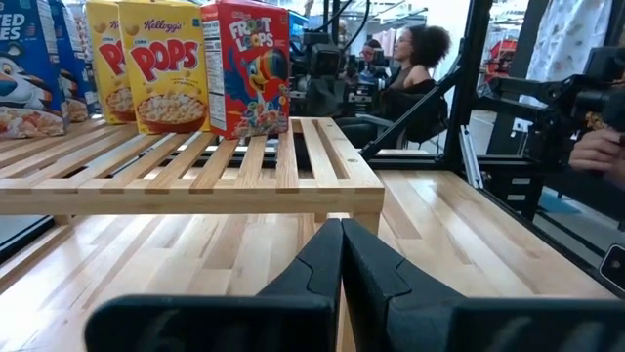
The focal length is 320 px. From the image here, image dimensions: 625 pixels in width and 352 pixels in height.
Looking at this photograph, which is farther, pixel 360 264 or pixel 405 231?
pixel 405 231

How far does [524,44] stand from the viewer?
335.7cm

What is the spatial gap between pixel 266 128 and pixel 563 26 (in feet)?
11.81

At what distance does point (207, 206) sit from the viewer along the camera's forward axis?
200mm

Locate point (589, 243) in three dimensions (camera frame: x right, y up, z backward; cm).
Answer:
(186.8, -44.4, -213.0)

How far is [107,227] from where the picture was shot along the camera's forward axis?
18.53 inches

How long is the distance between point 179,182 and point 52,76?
189mm

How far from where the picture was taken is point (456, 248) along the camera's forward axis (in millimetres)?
453

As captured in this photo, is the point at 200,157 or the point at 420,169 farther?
the point at 420,169

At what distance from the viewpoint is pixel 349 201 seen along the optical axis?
0.681ft

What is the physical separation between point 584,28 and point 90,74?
11.642 ft

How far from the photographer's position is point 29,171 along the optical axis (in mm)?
214

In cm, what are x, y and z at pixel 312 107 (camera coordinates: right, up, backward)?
(-0.5, 12.3, -54.6)

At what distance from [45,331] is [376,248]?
0.36 metres

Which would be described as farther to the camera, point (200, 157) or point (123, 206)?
point (200, 157)

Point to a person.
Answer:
(415, 67)

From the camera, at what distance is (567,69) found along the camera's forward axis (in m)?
2.76

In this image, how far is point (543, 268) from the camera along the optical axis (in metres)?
0.41
